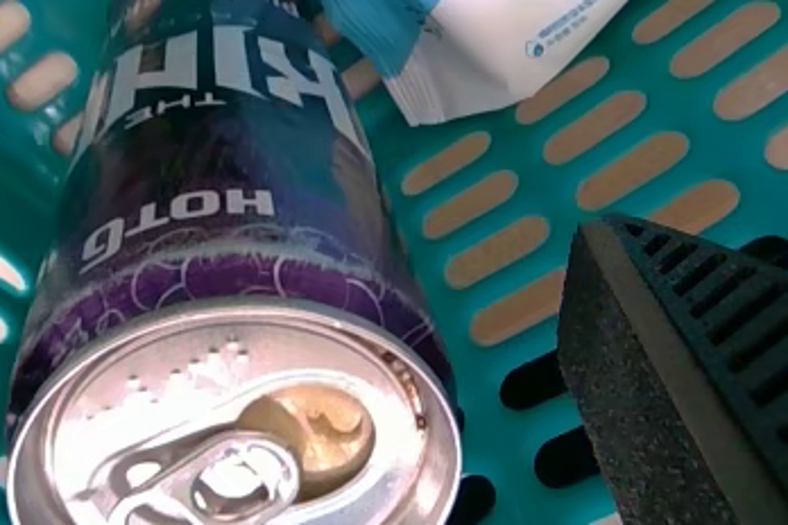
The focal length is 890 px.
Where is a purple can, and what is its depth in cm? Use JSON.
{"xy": [232, 428], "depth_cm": 10.2}
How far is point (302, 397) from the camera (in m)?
0.10
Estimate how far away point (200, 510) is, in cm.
10.5
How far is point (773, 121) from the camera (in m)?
0.17
